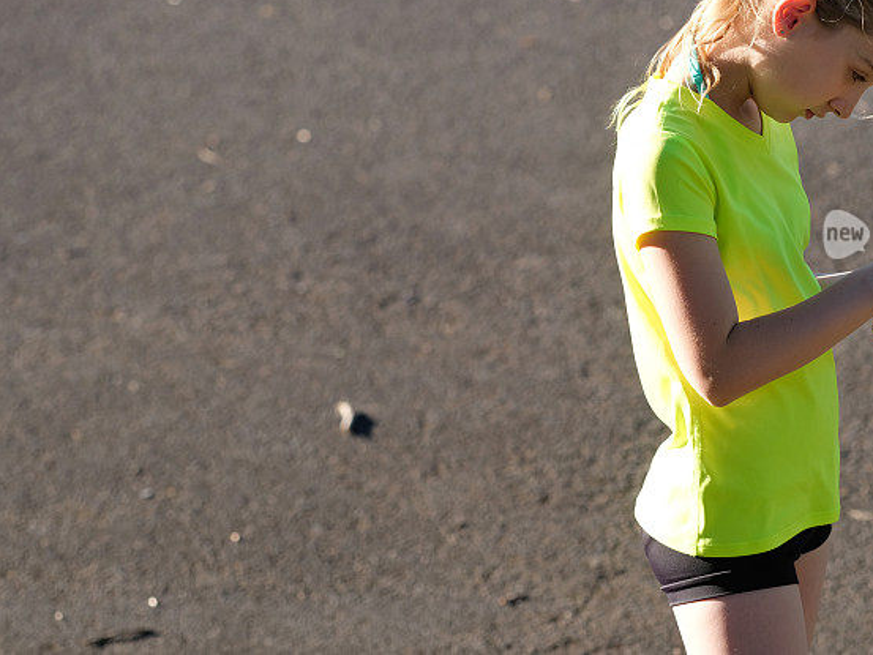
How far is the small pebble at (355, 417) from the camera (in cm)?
854.7
